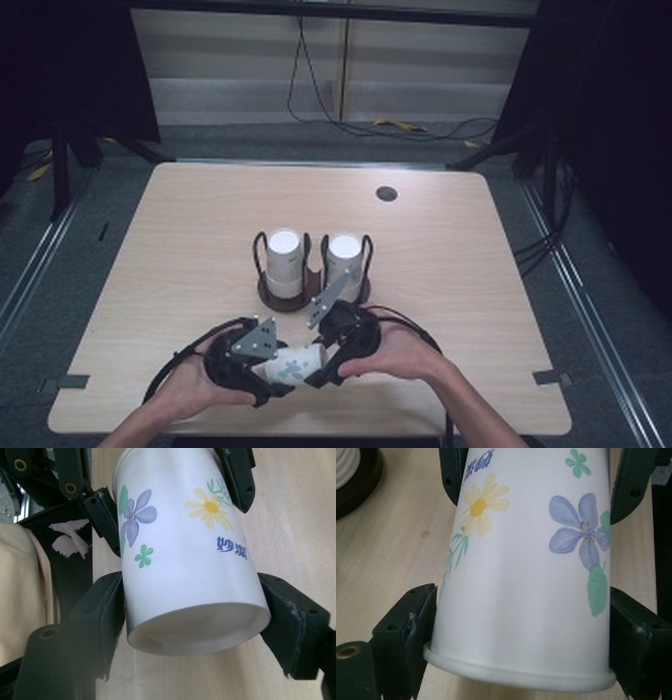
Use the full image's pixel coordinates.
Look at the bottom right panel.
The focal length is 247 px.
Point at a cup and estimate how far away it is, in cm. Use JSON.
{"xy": [525, 562], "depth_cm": 5.7}
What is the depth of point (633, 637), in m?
0.063
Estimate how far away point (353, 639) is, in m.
0.142
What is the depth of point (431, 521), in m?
0.175
